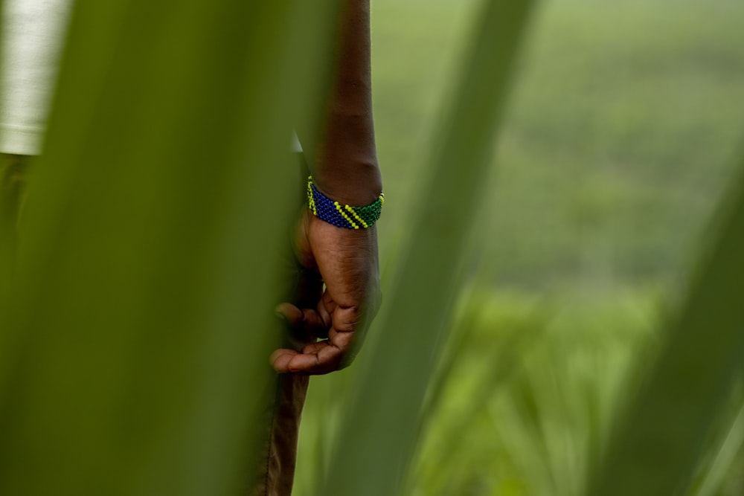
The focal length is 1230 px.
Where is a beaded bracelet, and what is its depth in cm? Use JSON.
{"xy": [341, 210], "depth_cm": 99.7}
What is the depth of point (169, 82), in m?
0.566
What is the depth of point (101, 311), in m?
0.571
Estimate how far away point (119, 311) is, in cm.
57.2
